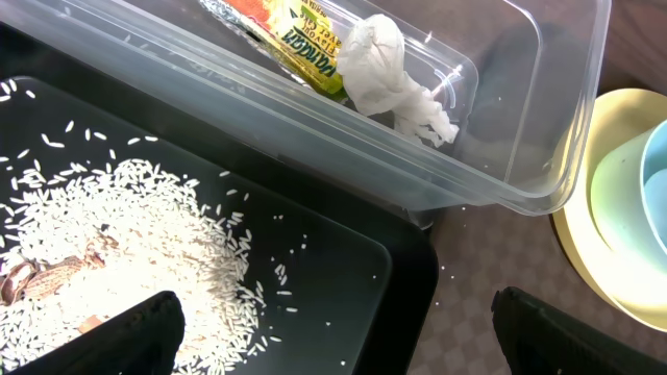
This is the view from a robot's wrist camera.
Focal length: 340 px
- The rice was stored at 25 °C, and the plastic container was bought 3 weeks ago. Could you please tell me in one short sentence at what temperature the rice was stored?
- The rice was stored at 25 °C.
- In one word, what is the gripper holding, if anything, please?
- Nothing
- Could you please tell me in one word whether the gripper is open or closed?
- Open
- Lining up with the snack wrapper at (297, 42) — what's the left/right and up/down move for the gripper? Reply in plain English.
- 2.4 centimetres to the left and 6.1 centimetres up to line up with the snack wrapper at (297, 42).
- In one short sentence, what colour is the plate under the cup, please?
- The plate is yellow.
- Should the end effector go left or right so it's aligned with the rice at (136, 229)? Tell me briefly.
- Left, that's it.
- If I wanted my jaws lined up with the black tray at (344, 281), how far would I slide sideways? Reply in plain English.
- Roughly 0.6 centimetres to the right for the black tray at (344, 281).
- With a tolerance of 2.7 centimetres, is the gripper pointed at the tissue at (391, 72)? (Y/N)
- N
